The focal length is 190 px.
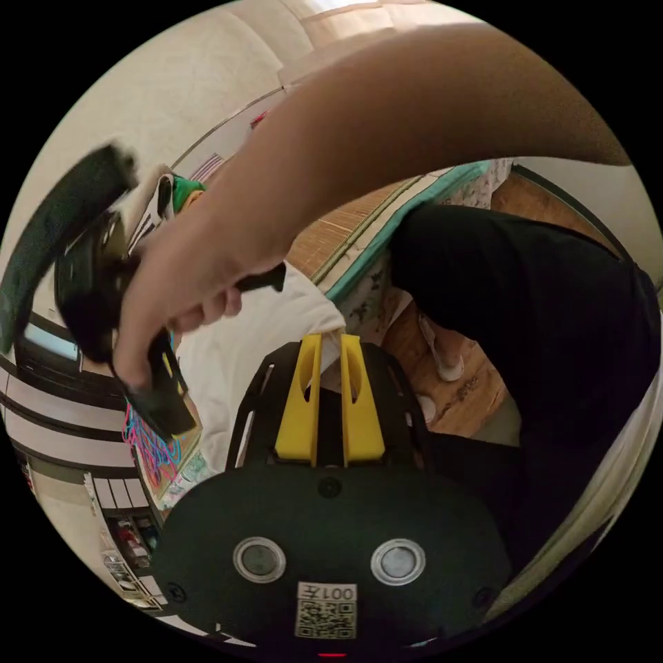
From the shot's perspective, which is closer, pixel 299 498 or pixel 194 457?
pixel 299 498

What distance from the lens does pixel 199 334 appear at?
31.8cm

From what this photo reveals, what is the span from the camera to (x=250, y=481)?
0.05 m

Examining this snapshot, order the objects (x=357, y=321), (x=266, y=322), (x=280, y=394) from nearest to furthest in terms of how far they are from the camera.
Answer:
(x=280, y=394), (x=266, y=322), (x=357, y=321)

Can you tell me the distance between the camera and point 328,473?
0.162 ft

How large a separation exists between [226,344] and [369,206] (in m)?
0.34

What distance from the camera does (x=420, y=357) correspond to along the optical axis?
87.3 centimetres

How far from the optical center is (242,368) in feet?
0.88

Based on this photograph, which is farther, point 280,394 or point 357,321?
point 357,321

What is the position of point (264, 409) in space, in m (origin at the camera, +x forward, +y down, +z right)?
(0.074, 0.030, -0.029)

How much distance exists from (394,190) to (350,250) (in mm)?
154

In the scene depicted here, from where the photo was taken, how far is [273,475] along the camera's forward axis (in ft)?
0.16

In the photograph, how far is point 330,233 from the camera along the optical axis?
0.30 meters

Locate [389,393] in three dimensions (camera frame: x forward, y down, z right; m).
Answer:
(0.083, 0.025, 0.024)

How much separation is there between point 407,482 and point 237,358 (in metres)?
0.29

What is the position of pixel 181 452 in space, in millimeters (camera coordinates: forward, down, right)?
(318, 270, -361)

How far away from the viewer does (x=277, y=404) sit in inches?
3.01

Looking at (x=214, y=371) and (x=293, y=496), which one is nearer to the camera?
(x=293, y=496)

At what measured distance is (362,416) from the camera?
0.07 meters

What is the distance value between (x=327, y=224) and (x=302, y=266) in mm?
96

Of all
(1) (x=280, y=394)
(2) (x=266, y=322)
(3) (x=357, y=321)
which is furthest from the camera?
(3) (x=357, y=321)

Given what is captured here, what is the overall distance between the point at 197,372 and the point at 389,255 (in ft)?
1.35

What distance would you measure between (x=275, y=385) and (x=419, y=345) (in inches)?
35.35
